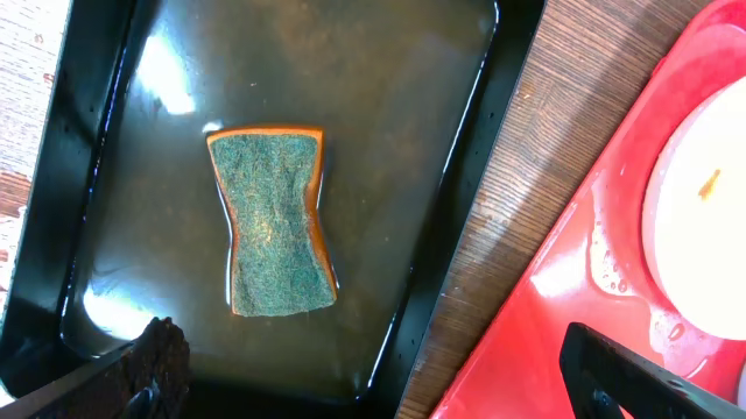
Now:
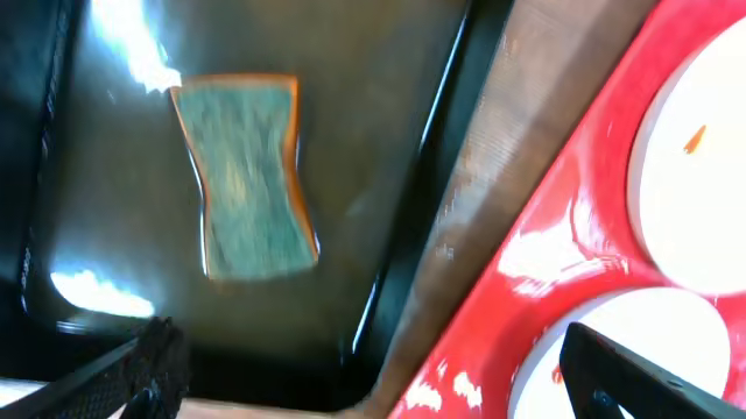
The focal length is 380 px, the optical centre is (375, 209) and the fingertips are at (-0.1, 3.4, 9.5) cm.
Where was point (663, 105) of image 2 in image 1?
[675, 151]
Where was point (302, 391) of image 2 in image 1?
out of view
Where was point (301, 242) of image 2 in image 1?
[321, 282]
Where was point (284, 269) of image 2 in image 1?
[305, 308]
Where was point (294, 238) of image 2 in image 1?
[315, 278]
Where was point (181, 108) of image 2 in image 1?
[215, 156]
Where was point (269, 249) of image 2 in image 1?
[291, 288]
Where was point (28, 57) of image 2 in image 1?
[86, 112]
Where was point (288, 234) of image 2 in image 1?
[309, 274]
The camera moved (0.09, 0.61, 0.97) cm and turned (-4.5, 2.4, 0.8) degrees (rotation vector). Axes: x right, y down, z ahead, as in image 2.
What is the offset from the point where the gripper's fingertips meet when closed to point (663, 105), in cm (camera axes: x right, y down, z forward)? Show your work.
Same point in image 1: (675, 151)
Lens distortion: small, but the parallax is too slight for a reliable depth
Estimated depth ≈ 23.3 cm
Right of the camera ≈ 17.9 cm
Down from the camera ≈ -6.5 cm
From the fingertips = (right, down, depth) - fingertips = (17.9, -6.5, 23.3) - (-0.1, 3.4, 9.5) = (18.0, -9.9, 13.8) cm
Is that point where the fingertips would close? no
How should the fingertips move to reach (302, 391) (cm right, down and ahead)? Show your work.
Same point in image 1: out of view, so can't triangulate
Estimated depth ≈ 21.4 cm
Right of the camera ≈ -4.2 cm
Down from the camera ≈ 10.4 cm
From the fingertips = (right, down, depth) - fingertips = (-4.2, 10.4, 21.4) - (-0.1, 3.4, 9.5) = (-4.1, 7.0, 11.9) cm
Is that point where the fingertips would close? no
